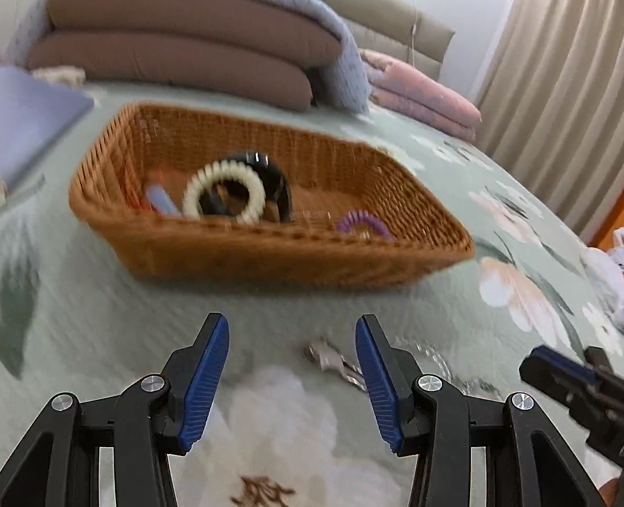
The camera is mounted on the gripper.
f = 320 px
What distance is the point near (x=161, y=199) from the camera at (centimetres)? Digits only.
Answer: 19.8
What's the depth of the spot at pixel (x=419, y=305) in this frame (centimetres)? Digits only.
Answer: 26.3
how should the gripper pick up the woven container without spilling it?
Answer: grip the rim firmly and keep it level
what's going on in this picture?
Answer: a brown woven basket with a few coiled hair ties and other small things sits on a floral bedspread, with black and blue gripper fingers in front and folded bedding behind.
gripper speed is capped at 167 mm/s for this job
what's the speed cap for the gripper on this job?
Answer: 167 mm/s
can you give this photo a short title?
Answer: hair ties in a basket on a bed
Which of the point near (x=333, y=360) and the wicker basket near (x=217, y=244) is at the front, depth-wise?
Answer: wicker basket
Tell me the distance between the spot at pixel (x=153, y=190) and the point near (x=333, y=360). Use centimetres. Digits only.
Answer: 16.3
